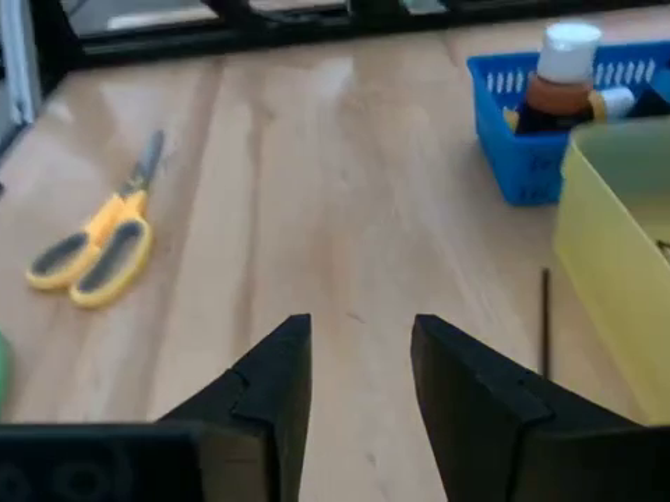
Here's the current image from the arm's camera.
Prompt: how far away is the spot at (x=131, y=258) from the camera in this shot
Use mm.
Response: Its depth is about 279mm.

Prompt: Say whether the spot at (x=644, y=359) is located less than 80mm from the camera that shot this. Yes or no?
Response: no

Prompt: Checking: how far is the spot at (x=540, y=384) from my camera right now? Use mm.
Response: The depth is 70mm.

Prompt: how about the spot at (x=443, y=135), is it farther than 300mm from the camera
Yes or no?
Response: yes

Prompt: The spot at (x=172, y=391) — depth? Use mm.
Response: Around 220mm.

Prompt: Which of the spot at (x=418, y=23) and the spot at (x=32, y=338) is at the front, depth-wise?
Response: That would be the spot at (x=32, y=338).

